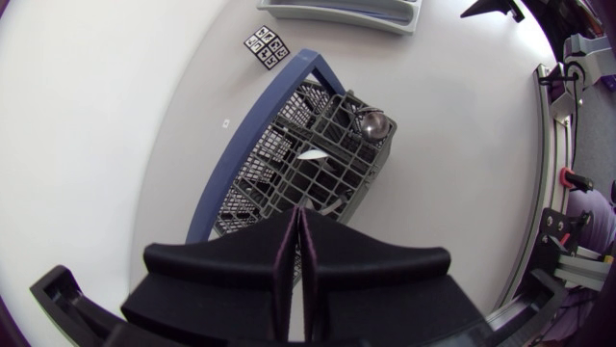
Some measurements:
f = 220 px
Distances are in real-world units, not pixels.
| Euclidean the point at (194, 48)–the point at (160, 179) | 16.5 in |
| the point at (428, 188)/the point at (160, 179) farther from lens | The point at (160, 179) |
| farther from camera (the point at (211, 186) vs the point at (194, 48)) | The point at (194, 48) |
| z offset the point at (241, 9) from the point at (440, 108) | 10.0 in |
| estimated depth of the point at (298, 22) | 17.3 in |
